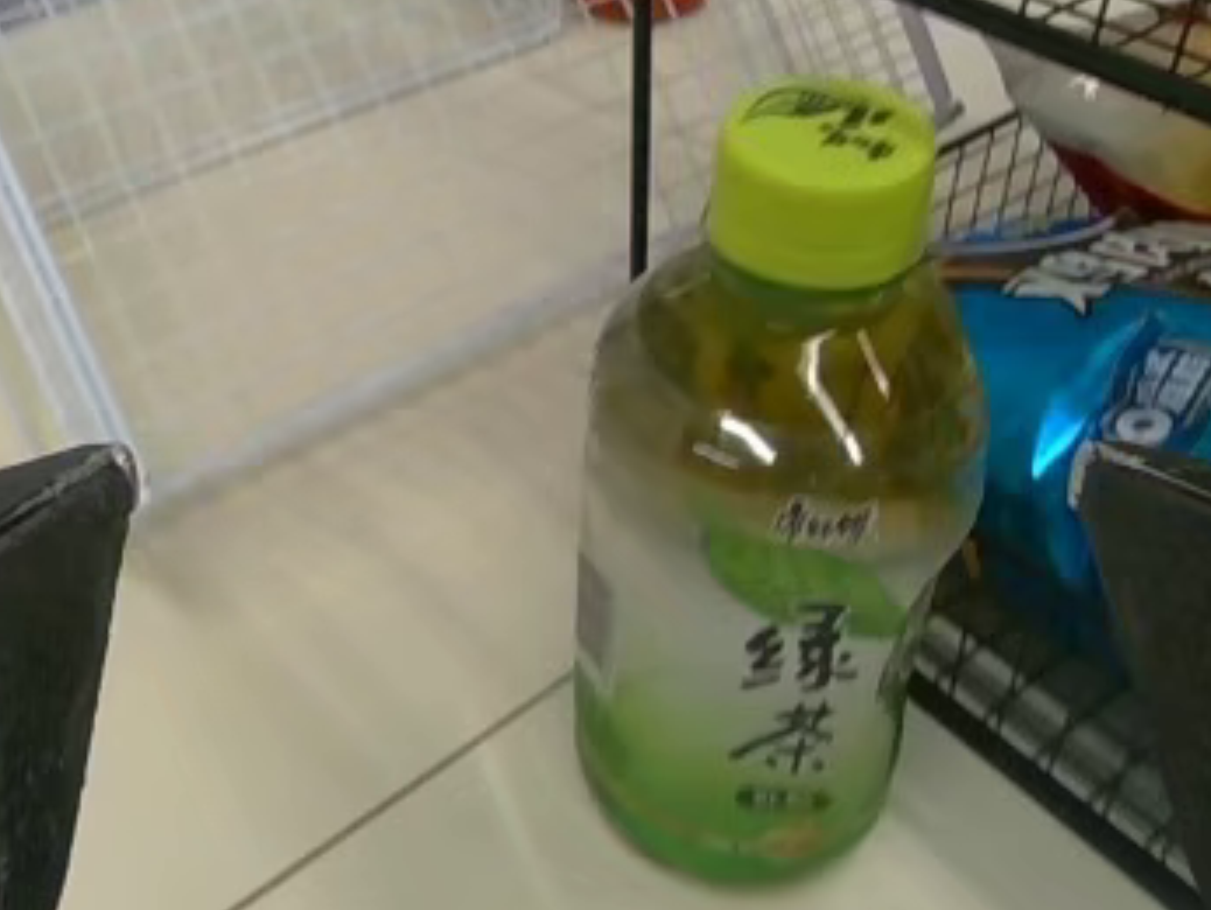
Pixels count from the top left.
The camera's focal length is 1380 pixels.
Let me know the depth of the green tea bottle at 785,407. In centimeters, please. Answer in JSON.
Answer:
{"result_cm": 20.5}
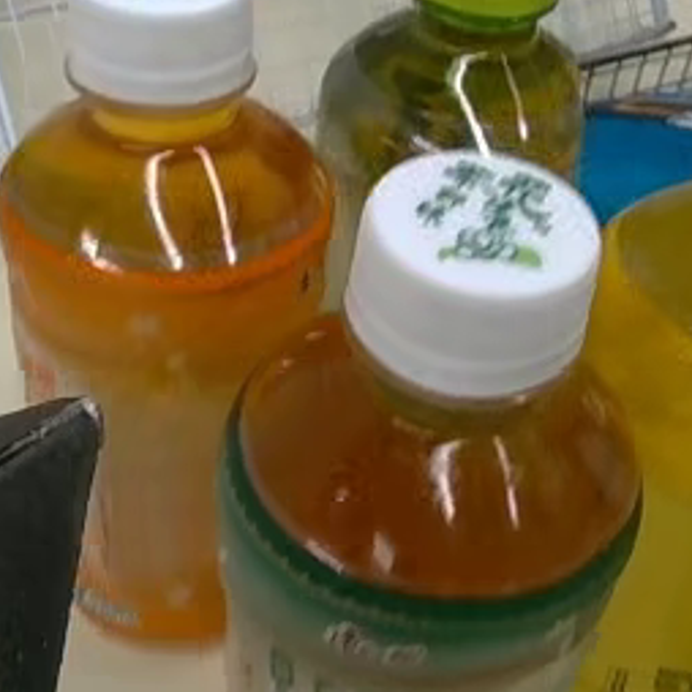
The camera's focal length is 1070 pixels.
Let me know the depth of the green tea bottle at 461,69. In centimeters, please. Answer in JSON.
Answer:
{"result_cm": 21.9}
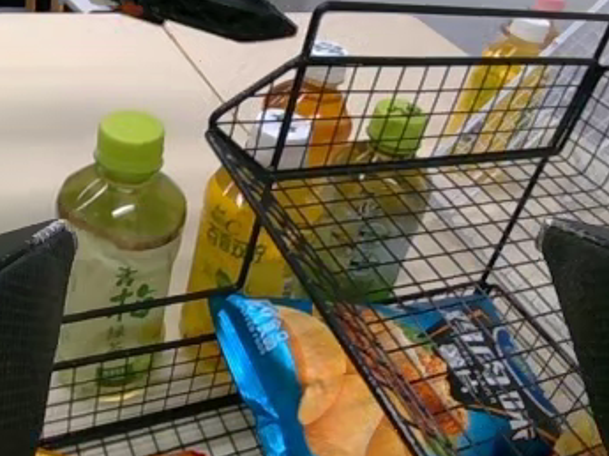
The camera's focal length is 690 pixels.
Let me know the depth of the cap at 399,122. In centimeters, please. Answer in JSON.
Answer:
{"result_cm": 37.3}
